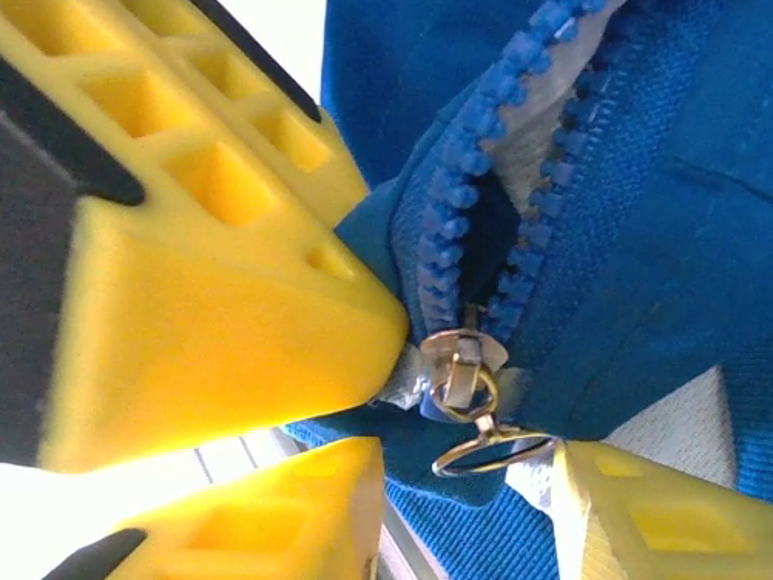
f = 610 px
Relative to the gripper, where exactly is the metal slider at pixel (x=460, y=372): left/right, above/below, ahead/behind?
0.1 cm left, 2.3 cm up, 0.6 cm back
